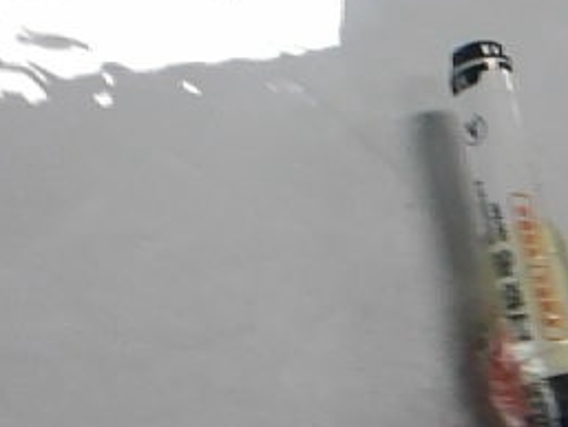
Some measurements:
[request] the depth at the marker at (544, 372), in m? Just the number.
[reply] 0.222
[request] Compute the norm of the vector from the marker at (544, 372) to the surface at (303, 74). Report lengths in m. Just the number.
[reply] 0.088
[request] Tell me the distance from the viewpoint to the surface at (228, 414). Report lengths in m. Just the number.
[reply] 0.210
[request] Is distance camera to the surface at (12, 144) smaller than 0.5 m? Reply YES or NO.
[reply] YES.
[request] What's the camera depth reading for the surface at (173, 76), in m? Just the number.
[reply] 0.239
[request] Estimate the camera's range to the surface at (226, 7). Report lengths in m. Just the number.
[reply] 0.251
